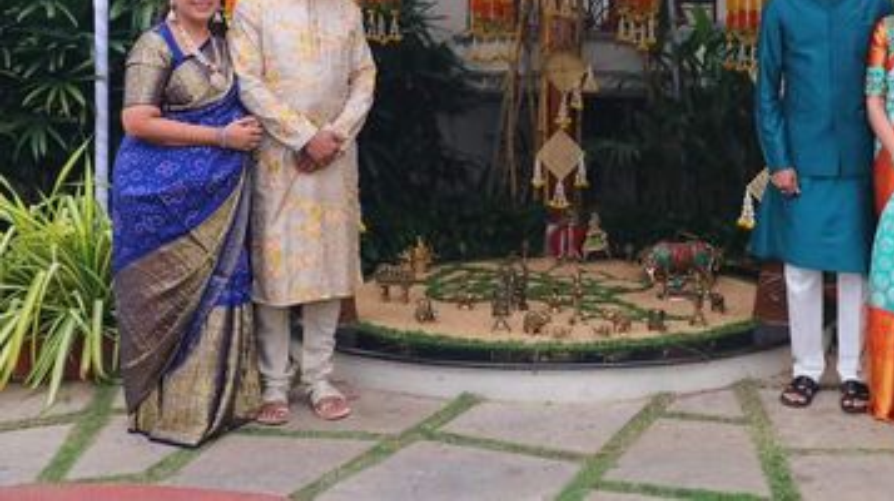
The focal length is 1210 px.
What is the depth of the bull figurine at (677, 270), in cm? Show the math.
Endpoints: (642, 264), (720, 264)
Actual span ≈ 37.1 cm
Span in pixels = 720 - 642 = 78 px
Depth = focal length * actual span / span in pixels = 1210 * 37.1 / 78 = 575.5 cm
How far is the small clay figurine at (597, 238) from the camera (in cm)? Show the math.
Endpoints: (593, 212), (596, 258)
Actual span ≈ 24.3 cm
Span in pixels = sqrt((596 - 593)^2 + (258 - 212)^2) = 46 px
Depth = focal length * actual span / span in pixels = 1210 * 24.3 / 46 = 639.2 cm
